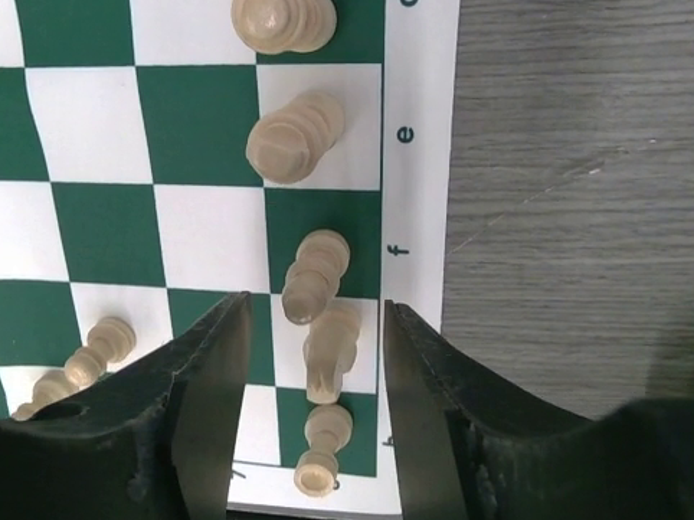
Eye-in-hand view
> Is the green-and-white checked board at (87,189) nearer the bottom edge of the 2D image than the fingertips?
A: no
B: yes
A: no
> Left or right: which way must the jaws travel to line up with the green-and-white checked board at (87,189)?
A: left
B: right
A: left
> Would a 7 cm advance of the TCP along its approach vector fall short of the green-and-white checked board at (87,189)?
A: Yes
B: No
B: No
